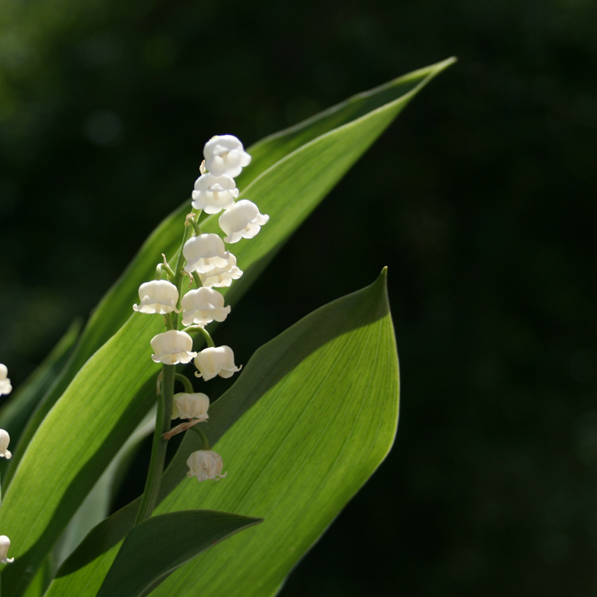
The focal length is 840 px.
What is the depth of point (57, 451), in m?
0.169
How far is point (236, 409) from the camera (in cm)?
16.3
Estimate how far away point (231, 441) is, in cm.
16.4
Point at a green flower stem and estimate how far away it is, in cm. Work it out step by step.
Position in the image: (159, 446)
Edge pixels: (144, 519), (172, 365)
Apparent size = √((172 − 144)² + (519 − 365)²) = 157 px
True size ≈ 2.6 cm
Distance = focal length × true size / apparent size = 840 × 2.6 / 157 = 13.9 cm
